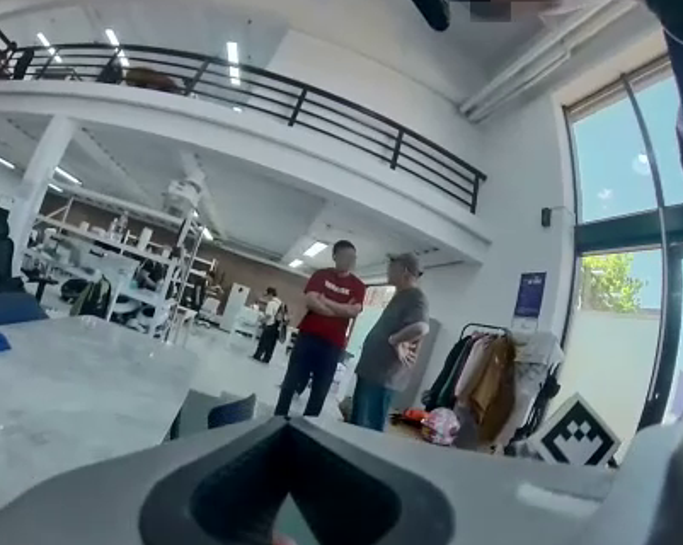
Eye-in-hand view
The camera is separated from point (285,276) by 597 cm.
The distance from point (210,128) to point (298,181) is 102 cm.
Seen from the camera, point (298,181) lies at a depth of 246 cm.
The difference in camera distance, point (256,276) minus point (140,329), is 380 cm.
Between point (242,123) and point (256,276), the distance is 398 cm.
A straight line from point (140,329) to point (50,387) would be 198 cm long.
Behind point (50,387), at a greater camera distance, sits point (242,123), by 185 cm.
